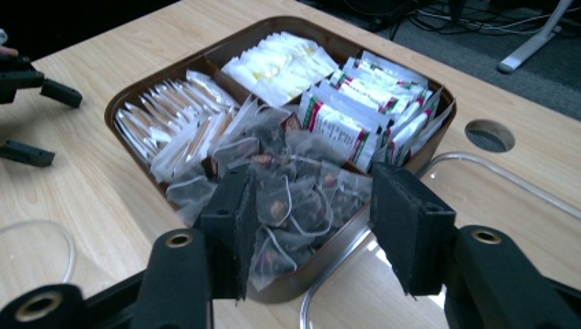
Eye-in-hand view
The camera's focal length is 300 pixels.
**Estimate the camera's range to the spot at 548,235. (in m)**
~0.255 metres

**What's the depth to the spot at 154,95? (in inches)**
~12.1 inches

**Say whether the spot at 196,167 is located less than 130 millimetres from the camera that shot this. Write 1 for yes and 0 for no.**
0

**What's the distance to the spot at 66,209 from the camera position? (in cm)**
~29.0 centimetres

